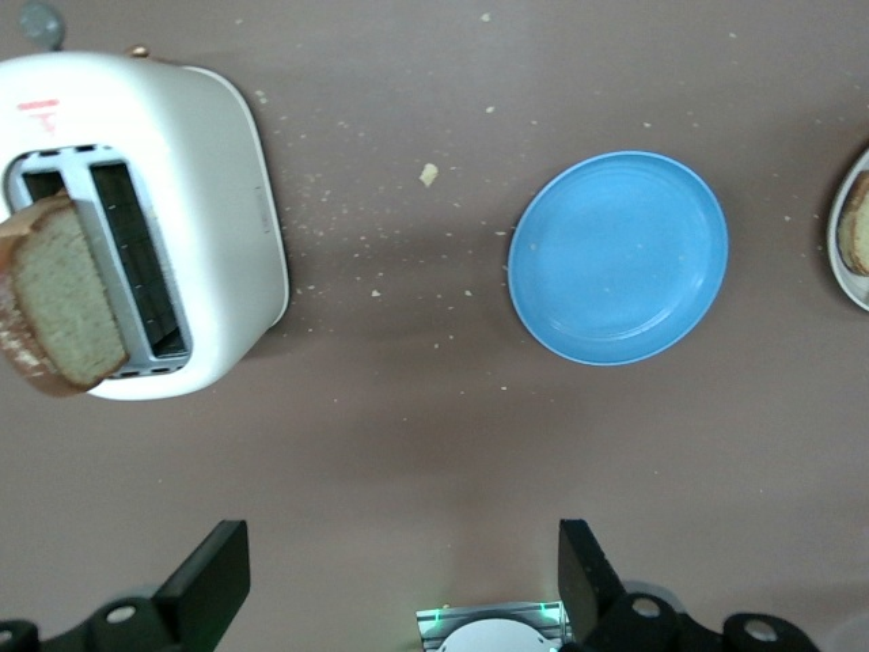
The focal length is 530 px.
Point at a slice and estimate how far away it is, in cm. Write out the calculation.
Position in the image: (61, 340)
Edge pixels: (17, 212), (77, 392)
Apparent size = √((77 − 17)² + (392 − 212)²) = 190 px
Real size ≈ 10.7 cm
Distance from the camera = focal length × real size / apparent size = 530 × 10.7 / 190 = 29.8 cm
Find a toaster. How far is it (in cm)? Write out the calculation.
Position in the image: (150, 141)
Edge pixels: (100, 53), (179, 394)
Apparent size = √((179 − 100)² + (394 − 53)²) = 350 px
Real size ≈ 21.5 cm
Distance from the camera = focal length × real size / apparent size = 530 × 21.5 / 350 = 32.6 cm
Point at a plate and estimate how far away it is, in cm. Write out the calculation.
Position in the image: (617, 265)
Edge pixels: (537, 339), (698, 178)
Apparent size = √((698 − 537)² + (339 − 178)²) = 228 px
Real size ≈ 19.8 cm
Distance from the camera = focal length × real size / apparent size = 530 × 19.8 / 228 = 46.0 cm
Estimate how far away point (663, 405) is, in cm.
55.5
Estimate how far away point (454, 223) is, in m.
0.484
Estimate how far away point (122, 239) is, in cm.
34.2
